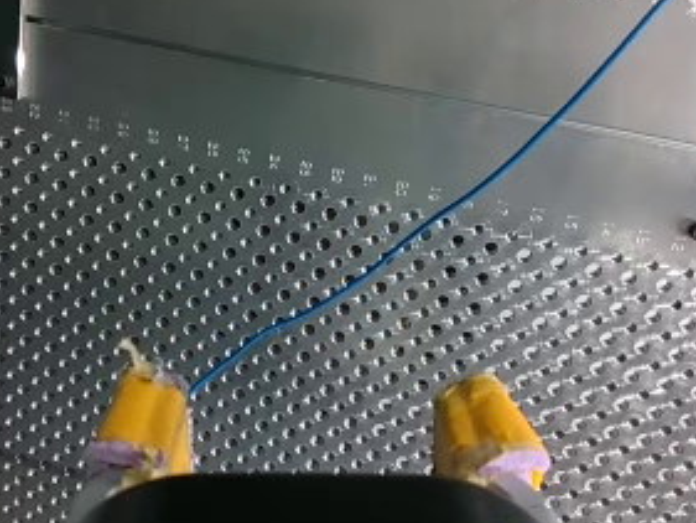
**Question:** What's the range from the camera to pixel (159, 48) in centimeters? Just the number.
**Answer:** 44.8

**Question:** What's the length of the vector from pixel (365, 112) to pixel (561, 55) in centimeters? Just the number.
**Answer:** 11.0

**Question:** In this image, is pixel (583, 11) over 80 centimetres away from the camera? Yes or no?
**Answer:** no

